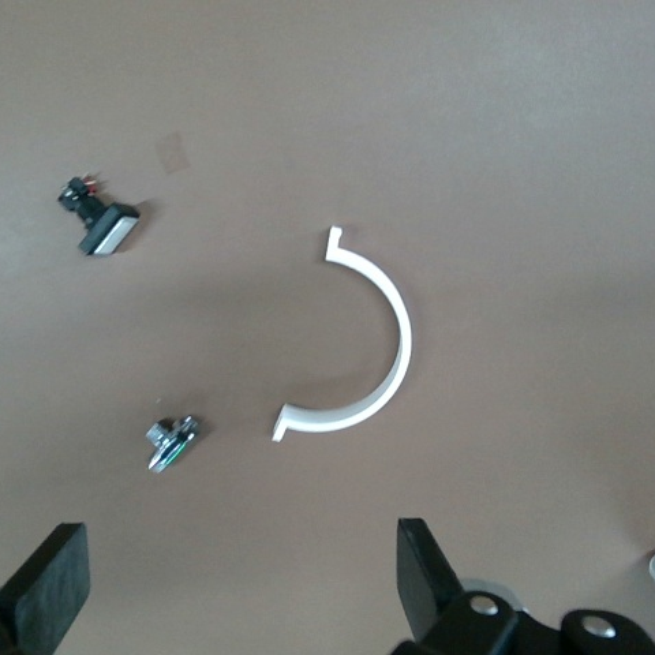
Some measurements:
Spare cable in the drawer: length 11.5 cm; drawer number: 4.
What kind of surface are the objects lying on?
They are lying on a plain, flat, brownish-grey surface.
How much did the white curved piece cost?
The photo can't show what the white curved piece cost, so I can't tell.
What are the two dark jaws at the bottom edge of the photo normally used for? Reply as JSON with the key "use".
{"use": "gripping and picking up objects"}
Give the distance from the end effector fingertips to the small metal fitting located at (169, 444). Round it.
Distance is 35 cm.
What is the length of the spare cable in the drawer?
11.5 cm
